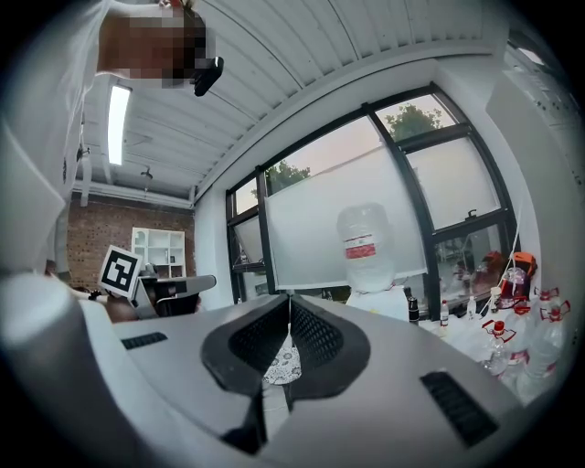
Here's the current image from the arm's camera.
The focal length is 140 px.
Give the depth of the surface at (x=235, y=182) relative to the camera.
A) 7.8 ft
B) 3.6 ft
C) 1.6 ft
A

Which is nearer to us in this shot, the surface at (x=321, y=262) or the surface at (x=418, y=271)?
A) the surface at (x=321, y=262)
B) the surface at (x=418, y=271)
B

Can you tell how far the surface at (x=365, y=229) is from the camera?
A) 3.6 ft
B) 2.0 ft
B

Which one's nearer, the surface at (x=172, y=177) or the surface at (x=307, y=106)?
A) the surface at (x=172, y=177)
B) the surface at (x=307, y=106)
B

